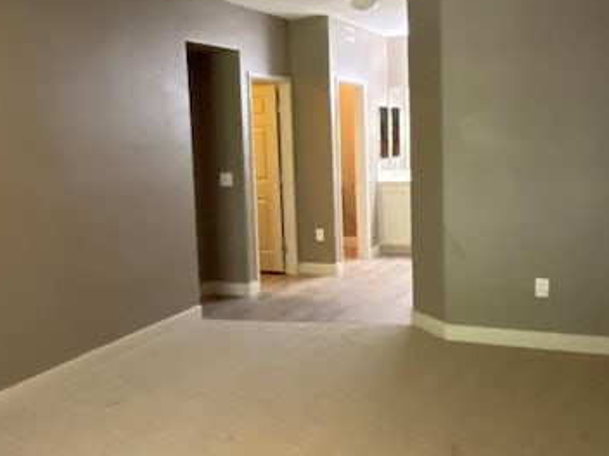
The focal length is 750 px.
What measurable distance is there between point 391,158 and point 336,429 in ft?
19.0

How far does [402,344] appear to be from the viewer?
4859 mm

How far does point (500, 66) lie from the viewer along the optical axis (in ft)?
15.1

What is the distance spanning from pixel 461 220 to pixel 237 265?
2.47 metres

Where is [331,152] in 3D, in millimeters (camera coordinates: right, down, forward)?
(255, -730, 7225)

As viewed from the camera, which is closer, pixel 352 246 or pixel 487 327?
pixel 487 327

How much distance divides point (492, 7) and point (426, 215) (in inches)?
54.5

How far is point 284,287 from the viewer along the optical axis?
22.6 ft

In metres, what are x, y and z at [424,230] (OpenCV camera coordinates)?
(0.81, 0.02, 5.11)

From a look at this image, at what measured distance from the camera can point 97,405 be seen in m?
3.85

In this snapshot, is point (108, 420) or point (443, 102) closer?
point (108, 420)

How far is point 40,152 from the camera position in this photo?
412cm

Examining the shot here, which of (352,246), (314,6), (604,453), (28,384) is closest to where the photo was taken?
(604,453)

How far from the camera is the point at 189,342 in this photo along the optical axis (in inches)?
197

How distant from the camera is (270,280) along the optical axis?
23.8ft

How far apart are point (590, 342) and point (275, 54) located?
12.7 ft

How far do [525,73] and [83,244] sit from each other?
2.86 meters

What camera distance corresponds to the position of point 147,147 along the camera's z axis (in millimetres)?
5039

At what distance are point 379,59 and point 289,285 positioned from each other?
10.1 feet

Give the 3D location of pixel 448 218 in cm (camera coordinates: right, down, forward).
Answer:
(93, -6, 487)

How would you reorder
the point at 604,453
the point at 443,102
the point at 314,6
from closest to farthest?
the point at 604,453
the point at 443,102
the point at 314,6

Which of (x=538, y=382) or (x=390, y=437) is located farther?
(x=538, y=382)

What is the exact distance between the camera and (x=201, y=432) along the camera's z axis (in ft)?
11.4
